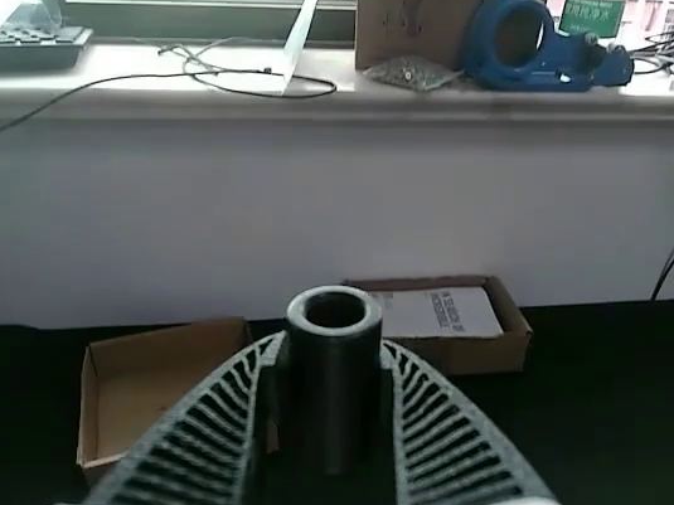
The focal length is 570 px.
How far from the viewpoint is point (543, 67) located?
1.801 ft

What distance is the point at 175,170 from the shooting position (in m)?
0.60

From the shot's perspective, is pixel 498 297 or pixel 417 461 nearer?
pixel 417 461

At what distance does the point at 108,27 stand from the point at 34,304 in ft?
1.07

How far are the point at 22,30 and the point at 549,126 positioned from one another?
542mm

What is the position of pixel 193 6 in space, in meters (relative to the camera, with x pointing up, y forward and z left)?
(0.280, 0.662, 0.164)

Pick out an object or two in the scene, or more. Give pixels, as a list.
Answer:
- dark sleeve [335,328]

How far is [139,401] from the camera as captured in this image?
0.56 meters

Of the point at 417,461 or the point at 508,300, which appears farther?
the point at 508,300

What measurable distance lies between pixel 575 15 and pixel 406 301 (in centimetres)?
34.7

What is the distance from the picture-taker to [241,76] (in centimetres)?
55.3

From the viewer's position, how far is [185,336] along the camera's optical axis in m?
0.60

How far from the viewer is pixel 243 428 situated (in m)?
0.10

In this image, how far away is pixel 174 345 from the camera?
0.60m

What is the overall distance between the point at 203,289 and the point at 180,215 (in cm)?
9.5

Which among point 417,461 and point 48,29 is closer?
point 417,461

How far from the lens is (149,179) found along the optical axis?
1.966 ft

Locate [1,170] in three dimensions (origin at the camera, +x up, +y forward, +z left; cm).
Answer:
(8.2, 58.2, 33.4)
